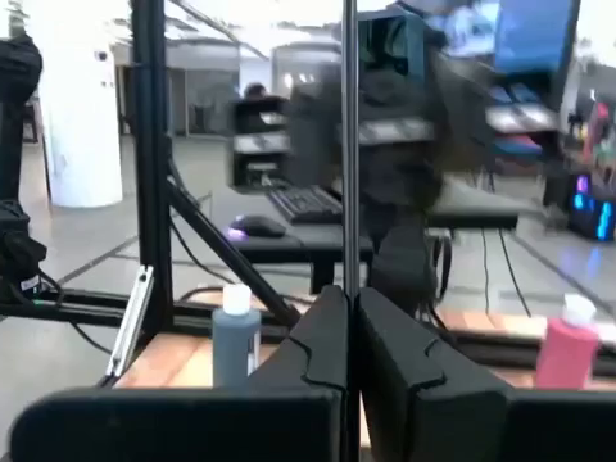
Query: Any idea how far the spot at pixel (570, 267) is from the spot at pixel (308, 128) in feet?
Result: ~13.3 ft
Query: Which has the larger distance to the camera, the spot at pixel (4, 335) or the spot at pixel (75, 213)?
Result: the spot at pixel (75, 213)
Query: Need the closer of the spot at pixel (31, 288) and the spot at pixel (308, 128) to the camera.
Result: the spot at pixel (308, 128)
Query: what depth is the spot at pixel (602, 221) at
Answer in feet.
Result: ~14.1 ft
